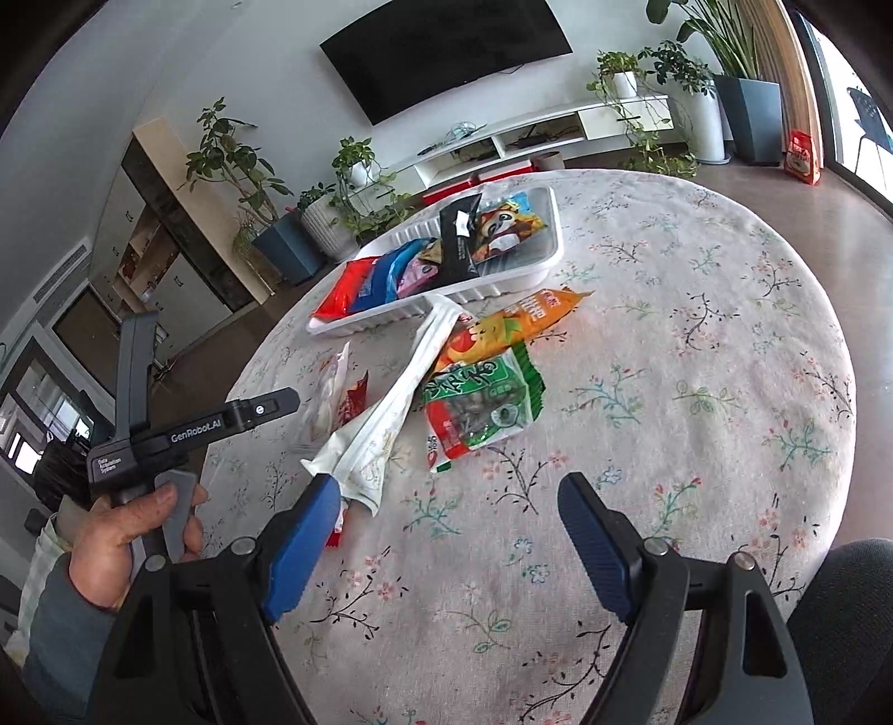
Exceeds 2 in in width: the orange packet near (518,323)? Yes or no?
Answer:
no
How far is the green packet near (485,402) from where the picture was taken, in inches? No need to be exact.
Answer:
approximately 8 in
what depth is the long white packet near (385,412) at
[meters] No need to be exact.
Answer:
approximately 0.19 m
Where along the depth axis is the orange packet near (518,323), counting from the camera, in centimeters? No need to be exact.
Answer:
approximately 21 cm
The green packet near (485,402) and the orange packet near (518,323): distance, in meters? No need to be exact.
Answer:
approximately 0.05 m
